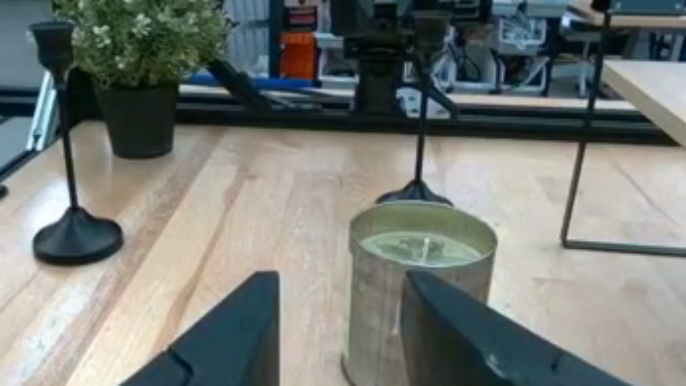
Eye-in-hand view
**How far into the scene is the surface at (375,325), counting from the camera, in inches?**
13.2 inches

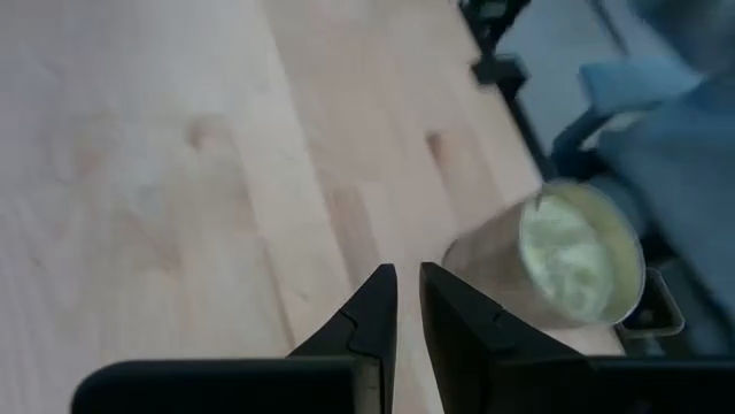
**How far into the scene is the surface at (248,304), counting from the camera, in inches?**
8.9 inches

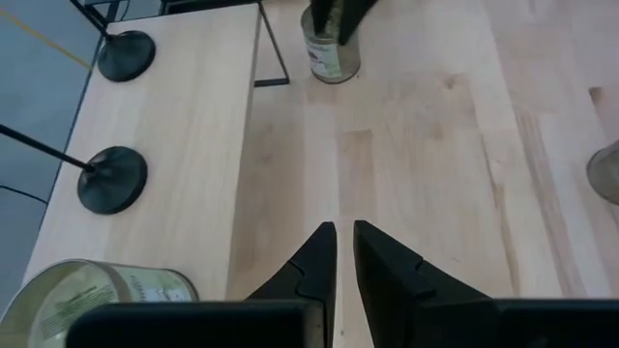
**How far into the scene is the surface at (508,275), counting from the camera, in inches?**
13.6 inches

